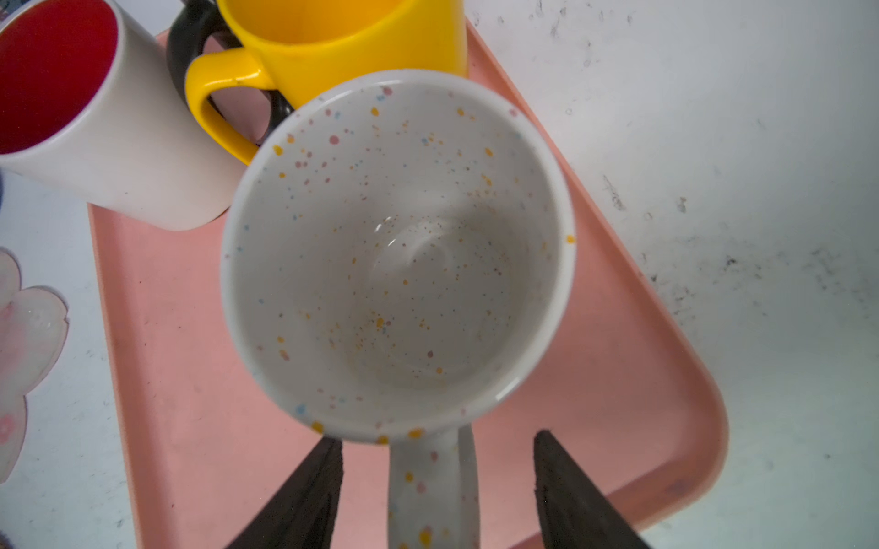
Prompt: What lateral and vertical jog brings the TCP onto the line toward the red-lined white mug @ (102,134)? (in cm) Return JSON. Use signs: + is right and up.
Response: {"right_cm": -13.7, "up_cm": 7.7}

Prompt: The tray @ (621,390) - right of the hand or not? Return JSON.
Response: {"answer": true}

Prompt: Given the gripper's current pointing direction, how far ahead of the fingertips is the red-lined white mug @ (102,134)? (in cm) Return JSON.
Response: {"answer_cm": 7.7}

